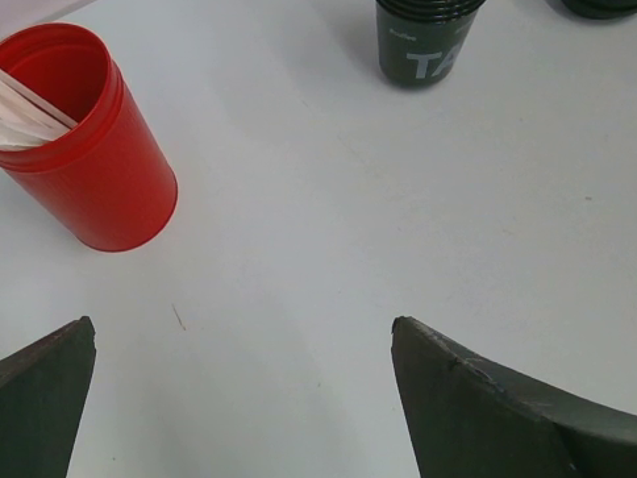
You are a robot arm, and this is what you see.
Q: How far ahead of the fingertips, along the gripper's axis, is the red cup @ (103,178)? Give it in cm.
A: around 19.7 centimetres
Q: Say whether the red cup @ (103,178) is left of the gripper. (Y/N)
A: Y
